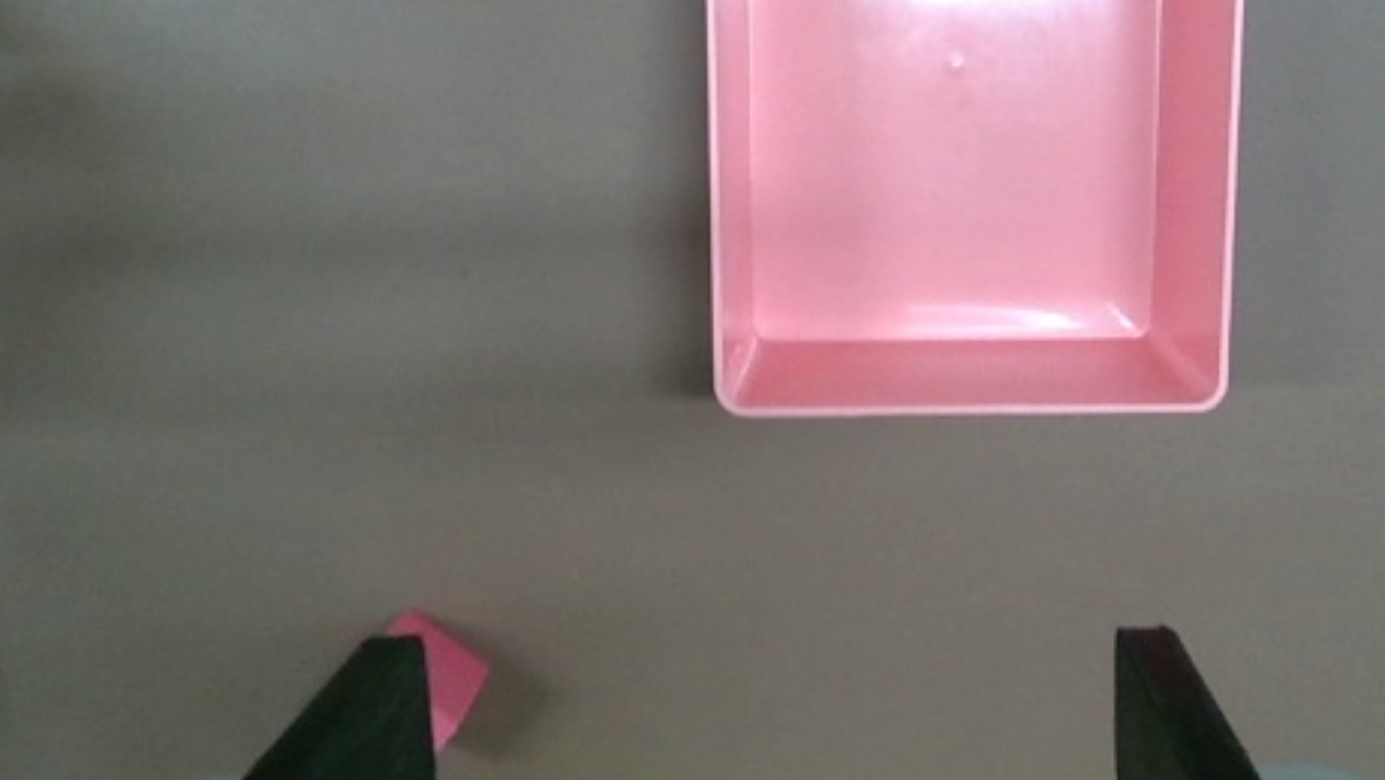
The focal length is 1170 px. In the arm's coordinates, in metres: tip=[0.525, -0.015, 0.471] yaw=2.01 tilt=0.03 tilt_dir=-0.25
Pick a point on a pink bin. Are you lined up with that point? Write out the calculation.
Pink bin: pixel (1226, 37)
Spot straight below the gripper: (840, 207)
Offset right in the picture ~ 0.183 m
Offset up in the picture ~ 0.089 m
Picture right, in the arm's axes = (cos(yaw), sin(yaw)) = (cos(2.01), sin(2.01)) = (-0.425, 0.905)
Picture up, in the arm's axes = (-sin(yaw), cos(yaw)) = (-0.905, -0.425)
Move = offset right * picture right + offset up * picture up = 0.183 * (-0.425, 0.905) + 0.089 * (-0.905, -0.425) = (-0.158, 0.128) m
Target = tip + move = (0.525, -0.015) + (-0.158, 0.128) = (0.367, 0.113) m
Length of the move = sqrt((-0.158)**2 + 0.128**2) = 0.203 m
Lined up (within 0.02 m)? 0.203 >= 0.02, so no
